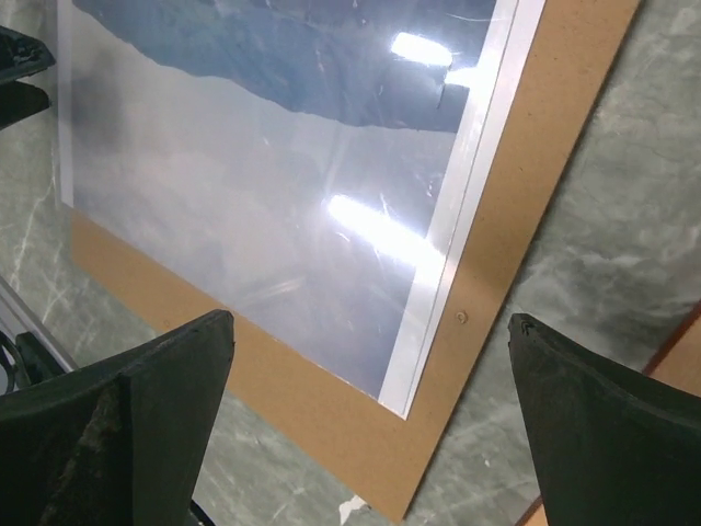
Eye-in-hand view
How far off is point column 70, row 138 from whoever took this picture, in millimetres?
337 millimetres
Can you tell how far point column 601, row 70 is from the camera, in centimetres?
14.3 centimetres
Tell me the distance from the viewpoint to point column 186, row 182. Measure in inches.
10.8 inches
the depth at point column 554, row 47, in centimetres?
15.0 centimetres
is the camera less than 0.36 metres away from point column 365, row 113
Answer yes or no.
yes
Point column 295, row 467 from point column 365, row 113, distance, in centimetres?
20.5 centimetres
